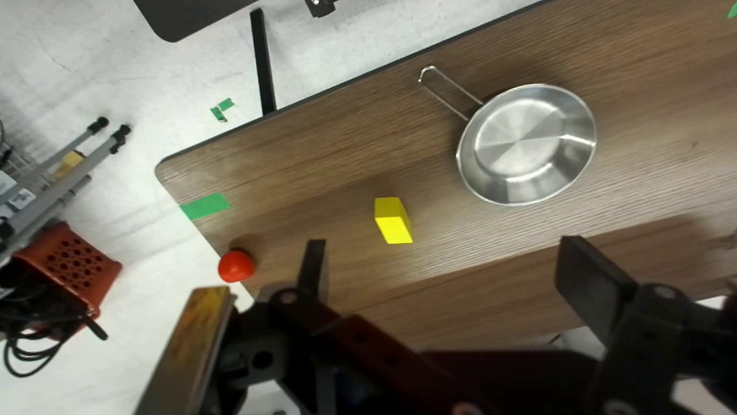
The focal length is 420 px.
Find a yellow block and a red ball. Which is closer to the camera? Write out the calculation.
Yellow block: at (390, 215), depth ≈ 46.2 cm
Red ball: at (236, 263), depth ≈ 52.3 cm
Compare the depths: 46.2 < 52.3
Answer: yellow block
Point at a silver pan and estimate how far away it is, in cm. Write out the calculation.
Pixel: (528, 139)
Edge pixels: (492, 202), (510, 89)
Apparent size = √((510 - 492)² + (202 - 89)²) = 114 px
True size ≈ 12.4 cm
Depth = focal length × true size / apparent size = 420 × 12.4 / 114 = 45.7 cm
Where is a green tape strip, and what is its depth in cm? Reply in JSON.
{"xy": [213, 203], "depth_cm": 50.5}
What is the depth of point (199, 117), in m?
1.183
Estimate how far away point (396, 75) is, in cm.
41.4
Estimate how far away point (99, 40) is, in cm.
107.9
